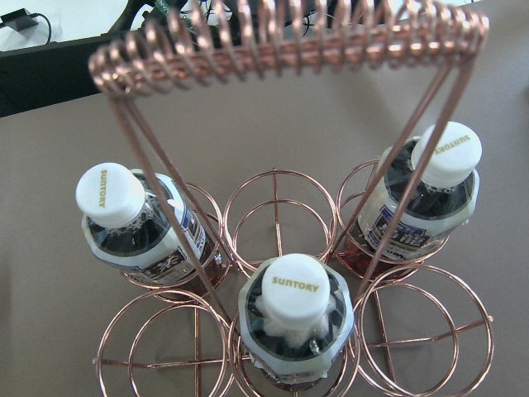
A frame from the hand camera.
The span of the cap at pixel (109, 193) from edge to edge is 3.2 cm.
